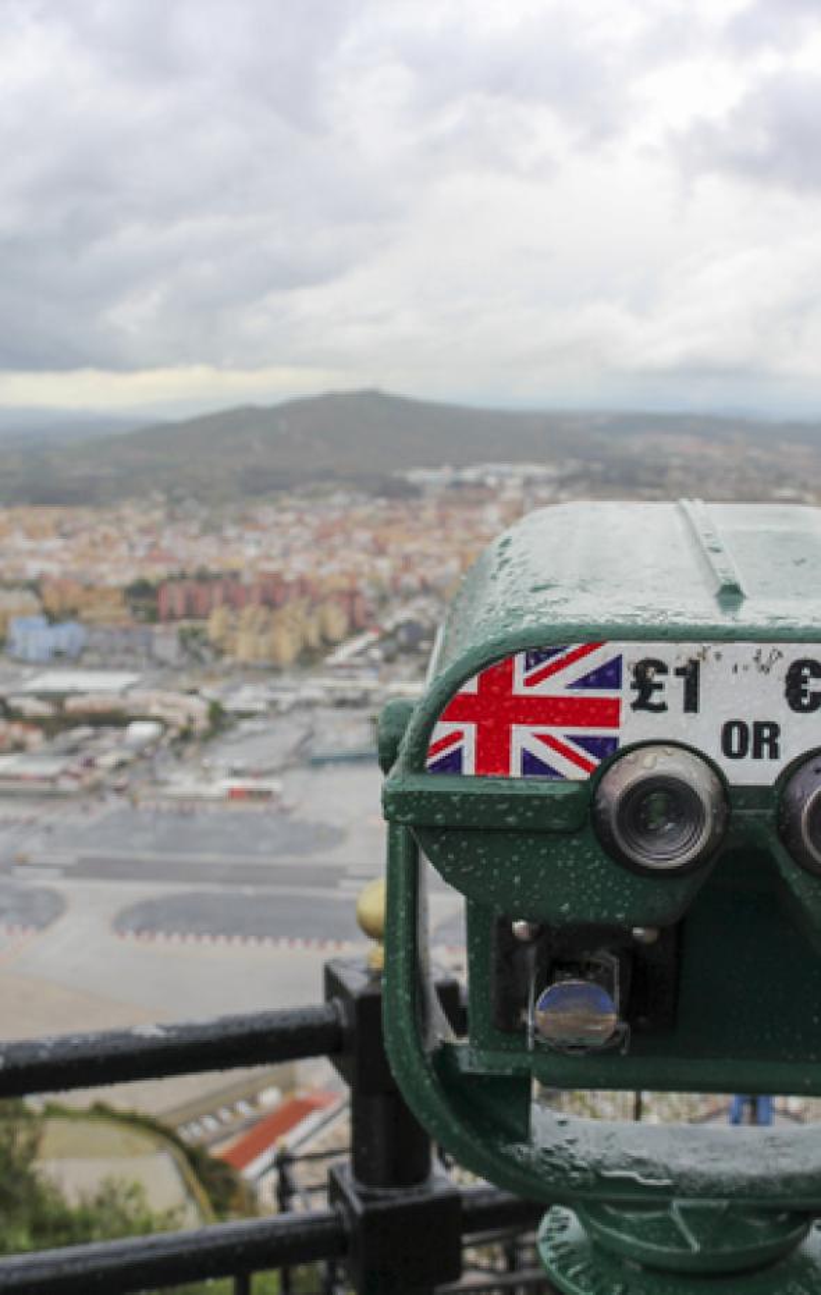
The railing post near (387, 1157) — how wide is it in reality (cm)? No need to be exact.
7 cm

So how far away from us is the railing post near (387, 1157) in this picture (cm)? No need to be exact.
148 cm

